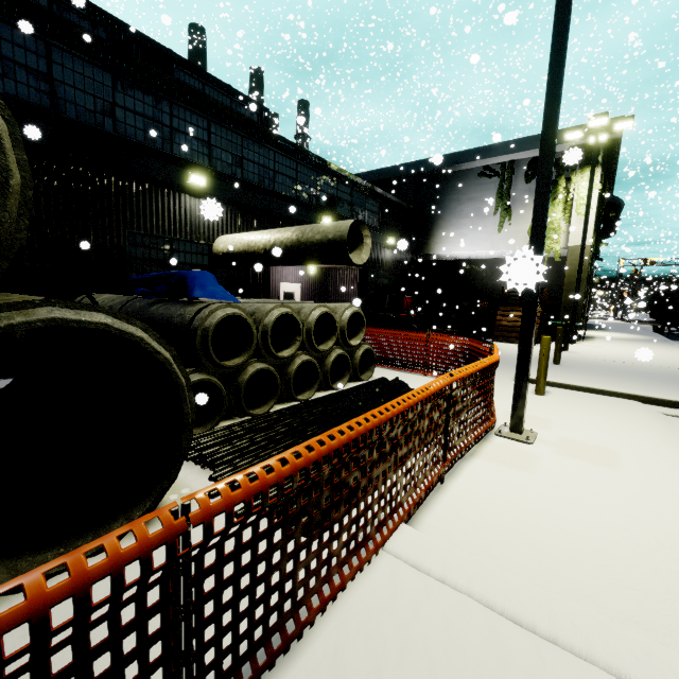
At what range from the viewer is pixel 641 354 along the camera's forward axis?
3387 mm

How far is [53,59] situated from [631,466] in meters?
13.2

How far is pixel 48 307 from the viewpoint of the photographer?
2.29m

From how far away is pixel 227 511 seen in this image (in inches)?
53.9

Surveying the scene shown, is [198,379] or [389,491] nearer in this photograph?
[389,491]

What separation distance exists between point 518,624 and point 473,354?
6125 millimetres

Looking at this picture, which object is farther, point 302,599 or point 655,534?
point 655,534

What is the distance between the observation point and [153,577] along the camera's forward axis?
2.42 meters

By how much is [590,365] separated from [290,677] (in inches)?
487

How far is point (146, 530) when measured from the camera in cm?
115

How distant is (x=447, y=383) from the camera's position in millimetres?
3496

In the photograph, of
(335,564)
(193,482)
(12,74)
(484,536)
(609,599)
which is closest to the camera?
(335,564)

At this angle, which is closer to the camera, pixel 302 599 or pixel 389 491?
pixel 302 599

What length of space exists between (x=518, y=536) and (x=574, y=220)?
19.6m

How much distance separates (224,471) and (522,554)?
116 inches

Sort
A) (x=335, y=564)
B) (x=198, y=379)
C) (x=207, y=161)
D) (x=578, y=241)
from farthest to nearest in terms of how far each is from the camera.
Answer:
(x=578, y=241)
(x=207, y=161)
(x=198, y=379)
(x=335, y=564)

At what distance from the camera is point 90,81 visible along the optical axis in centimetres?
810

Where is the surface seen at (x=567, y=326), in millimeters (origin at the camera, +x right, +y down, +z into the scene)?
(9269, -540, 13828)

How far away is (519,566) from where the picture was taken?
2.65 meters

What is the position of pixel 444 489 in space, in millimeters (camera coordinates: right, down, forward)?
(1133, 1628, 3682)

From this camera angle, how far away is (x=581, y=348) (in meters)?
15.0

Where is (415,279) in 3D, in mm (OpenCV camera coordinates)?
(6075, -4800, 27188)

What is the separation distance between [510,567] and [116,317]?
362cm
